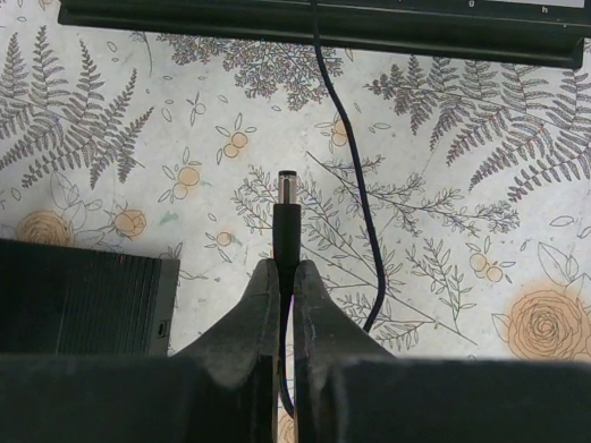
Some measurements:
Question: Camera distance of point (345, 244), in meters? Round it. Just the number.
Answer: 0.27

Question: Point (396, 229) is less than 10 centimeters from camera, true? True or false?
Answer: false

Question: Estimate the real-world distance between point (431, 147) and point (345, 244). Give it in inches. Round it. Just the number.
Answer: 3

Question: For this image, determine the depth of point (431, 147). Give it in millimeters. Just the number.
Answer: 275

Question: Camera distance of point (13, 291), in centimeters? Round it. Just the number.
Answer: 26

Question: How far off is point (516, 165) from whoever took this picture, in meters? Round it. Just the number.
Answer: 0.27

